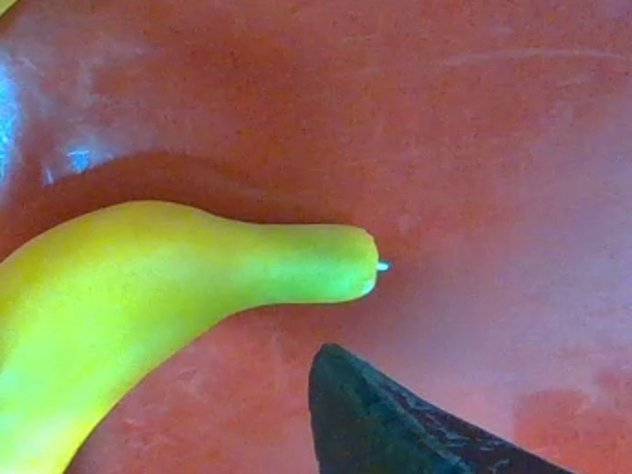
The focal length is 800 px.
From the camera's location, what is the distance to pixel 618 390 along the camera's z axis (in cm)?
19.0

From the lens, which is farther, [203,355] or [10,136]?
[203,355]

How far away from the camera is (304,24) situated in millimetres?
149

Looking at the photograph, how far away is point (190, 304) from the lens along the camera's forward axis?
14.1 cm

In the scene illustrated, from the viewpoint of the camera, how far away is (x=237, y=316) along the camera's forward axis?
0.563 ft

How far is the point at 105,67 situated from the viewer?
147mm

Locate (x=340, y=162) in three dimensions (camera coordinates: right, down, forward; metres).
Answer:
(0.004, -0.014, 0.161)

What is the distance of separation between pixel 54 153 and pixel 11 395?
50mm

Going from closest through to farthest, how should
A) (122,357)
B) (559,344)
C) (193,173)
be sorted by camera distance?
1. (122,357)
2. (193,173)
3. (559,344)

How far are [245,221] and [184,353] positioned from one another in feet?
0.113

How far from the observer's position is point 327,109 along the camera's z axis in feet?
0.512

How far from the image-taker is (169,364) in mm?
175

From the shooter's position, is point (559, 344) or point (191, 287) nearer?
point (191, 287)

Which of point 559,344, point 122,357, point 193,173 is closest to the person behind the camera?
point 122,357

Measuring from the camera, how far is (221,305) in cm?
14.6

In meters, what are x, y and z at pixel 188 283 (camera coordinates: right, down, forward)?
(-0.023, 0.008, 0.140)

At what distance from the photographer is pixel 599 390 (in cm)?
18.9

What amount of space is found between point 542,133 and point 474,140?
13 millimetres

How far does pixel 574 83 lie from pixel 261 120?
0.189ft

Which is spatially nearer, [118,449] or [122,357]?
[122,357]

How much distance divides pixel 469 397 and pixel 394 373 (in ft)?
0.060

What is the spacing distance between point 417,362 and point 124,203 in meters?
0.075

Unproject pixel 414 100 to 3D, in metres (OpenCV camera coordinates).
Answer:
(0.017, -0.026, 0.157)
